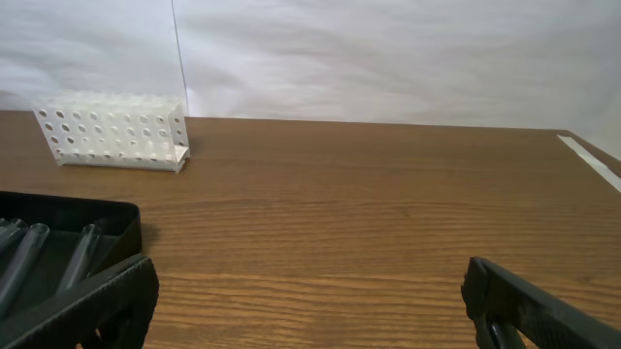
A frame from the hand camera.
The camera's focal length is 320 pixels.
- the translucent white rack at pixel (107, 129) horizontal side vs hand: left
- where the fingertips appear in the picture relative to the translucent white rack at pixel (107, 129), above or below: below
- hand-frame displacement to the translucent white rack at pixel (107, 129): 28.2 cm left, then 7.3 cm down, then 33.3 cm forward
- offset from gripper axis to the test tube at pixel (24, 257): 27.7 cm left, then 13.8 cm down
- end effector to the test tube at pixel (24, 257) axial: 15.3 cm
